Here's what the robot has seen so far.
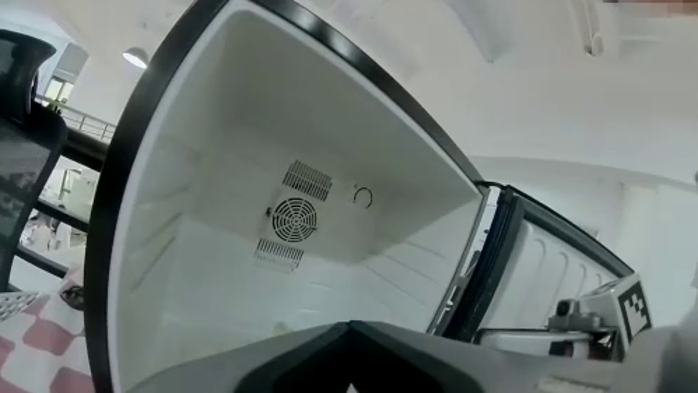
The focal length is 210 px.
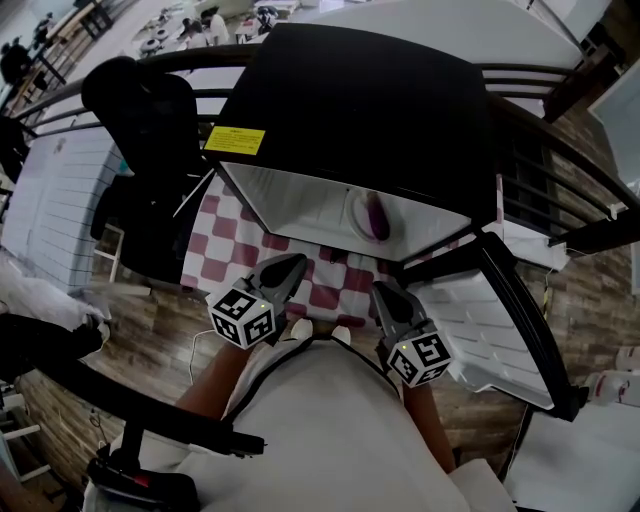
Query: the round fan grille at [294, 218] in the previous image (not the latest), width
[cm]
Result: 8.5 centimeters wide.
